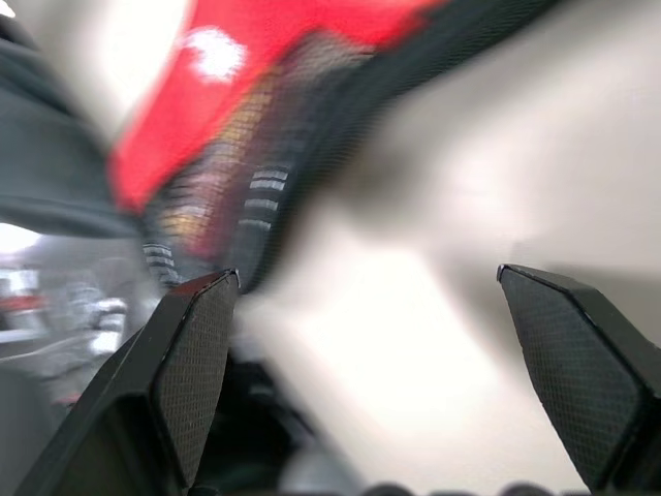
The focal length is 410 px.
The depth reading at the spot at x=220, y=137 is 0.16 m.
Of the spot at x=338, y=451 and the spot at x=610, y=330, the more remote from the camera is the spot at x=338, y=451.
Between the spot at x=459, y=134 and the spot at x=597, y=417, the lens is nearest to the spot at x=597, y=417.
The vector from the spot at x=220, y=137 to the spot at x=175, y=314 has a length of 0.10 m.
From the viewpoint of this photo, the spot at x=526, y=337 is 0.09 m away.
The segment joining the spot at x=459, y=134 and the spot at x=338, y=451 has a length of 0.12 m.
